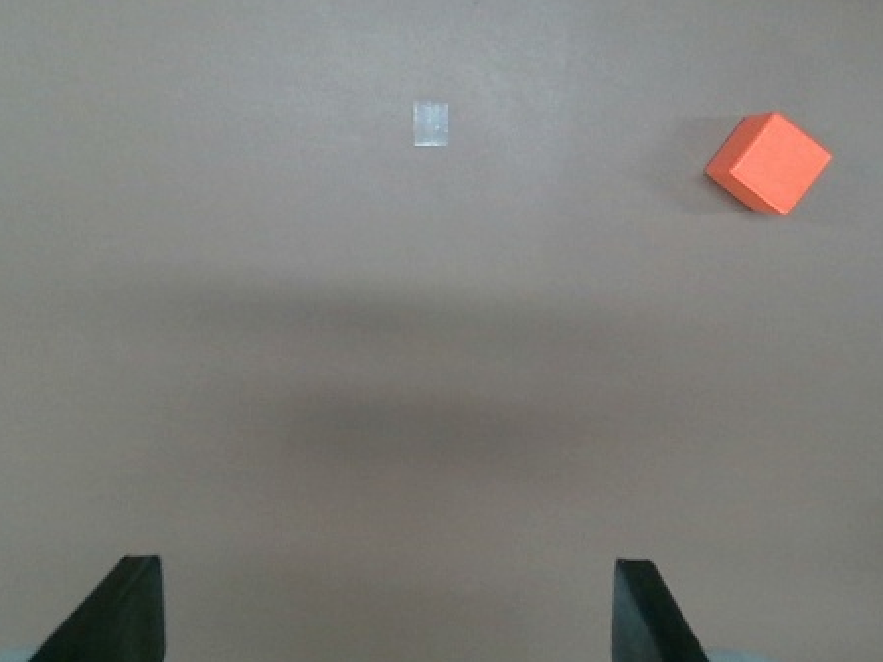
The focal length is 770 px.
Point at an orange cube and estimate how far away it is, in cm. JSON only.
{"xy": [769, 161], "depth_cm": 49.5}
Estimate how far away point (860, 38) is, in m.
0.532
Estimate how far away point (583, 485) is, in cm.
57.8
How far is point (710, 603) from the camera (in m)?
0.595
